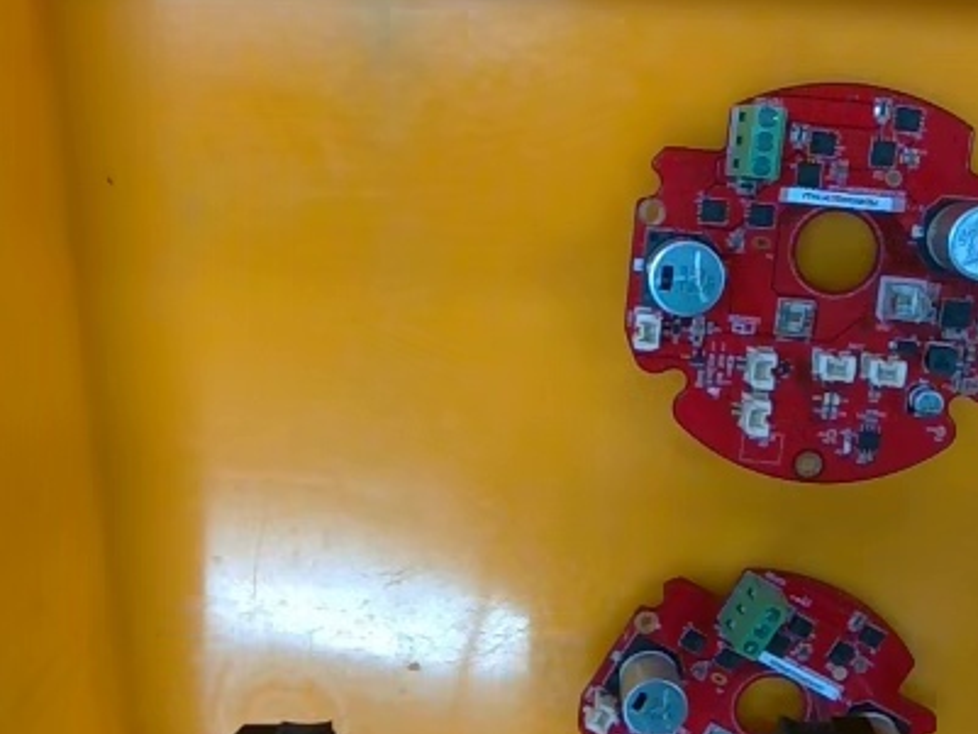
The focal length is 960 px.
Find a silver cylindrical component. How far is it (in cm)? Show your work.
Location: (652, 693)
Opposite edges: (620, 692), (684, 692)
Size in pixels = 684 - 620 = 64 px
Physical size ≈ 1.6 cm
Distance = focal length · physical size / size in pixels = 960 · 1.6 / 64 = 24.0 cm
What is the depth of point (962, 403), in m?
0.233
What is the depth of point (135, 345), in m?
0.240
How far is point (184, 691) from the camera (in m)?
0.272
